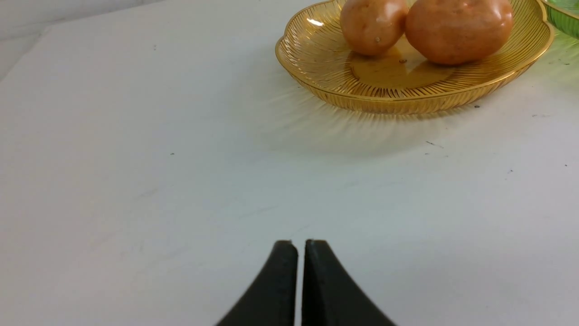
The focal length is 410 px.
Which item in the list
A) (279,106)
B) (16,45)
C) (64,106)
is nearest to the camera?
(279,106)

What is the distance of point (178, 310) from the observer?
0.260m

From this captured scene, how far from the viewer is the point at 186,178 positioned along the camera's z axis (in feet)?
1.156

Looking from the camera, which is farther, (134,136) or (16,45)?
(16,45)

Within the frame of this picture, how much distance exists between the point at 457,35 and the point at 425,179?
0.142m

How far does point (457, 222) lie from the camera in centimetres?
27.5

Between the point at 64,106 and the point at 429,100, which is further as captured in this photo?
the point at 64,106

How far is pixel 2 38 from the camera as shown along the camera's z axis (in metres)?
0.719

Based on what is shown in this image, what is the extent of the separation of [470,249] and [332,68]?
0.793 ft

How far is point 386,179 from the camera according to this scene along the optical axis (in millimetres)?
313

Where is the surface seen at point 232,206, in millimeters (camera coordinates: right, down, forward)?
(-46, 30, 320)

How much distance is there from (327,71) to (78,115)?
282 millimetres

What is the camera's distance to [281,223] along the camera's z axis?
299 millimetres

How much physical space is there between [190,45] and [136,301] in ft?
1.245

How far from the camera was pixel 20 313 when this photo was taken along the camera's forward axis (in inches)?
10.93

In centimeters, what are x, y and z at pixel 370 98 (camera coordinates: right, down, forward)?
(6.4, -5.7, 33.0)

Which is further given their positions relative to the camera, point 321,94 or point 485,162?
point 321,94

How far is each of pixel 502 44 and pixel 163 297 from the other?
13.85 inches

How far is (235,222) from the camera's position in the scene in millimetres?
306

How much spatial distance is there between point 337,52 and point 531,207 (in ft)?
0.842

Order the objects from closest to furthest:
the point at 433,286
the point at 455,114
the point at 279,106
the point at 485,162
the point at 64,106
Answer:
1. the point at 433,286
2. the point at 485,162
3. the point at 455,114
4. the point at 279,106
5. the point at 64,106

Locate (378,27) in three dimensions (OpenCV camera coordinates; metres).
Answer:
(0.084, -0.135, 0.395)

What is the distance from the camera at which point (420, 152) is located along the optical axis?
0.329 meters
